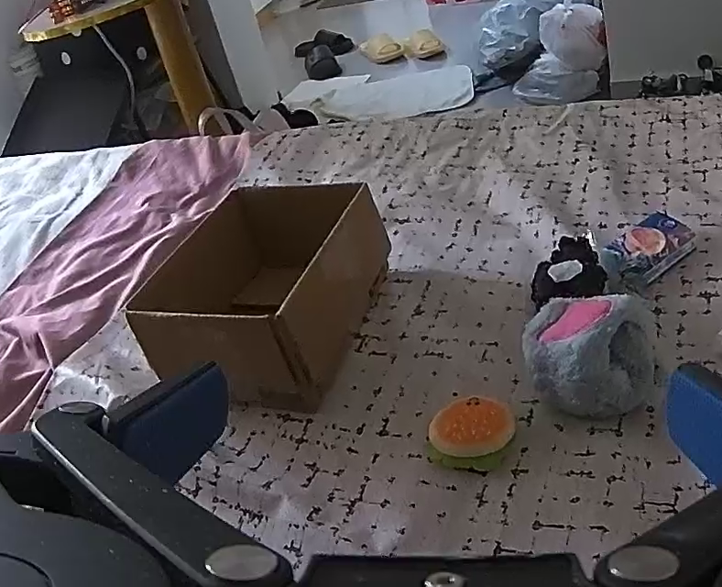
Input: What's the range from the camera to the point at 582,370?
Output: ~42.3 cm
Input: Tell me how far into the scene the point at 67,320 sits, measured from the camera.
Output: ~75.1 cm
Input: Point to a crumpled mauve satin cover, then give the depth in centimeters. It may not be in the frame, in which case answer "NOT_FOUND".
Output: 94,248, 90.2 cm
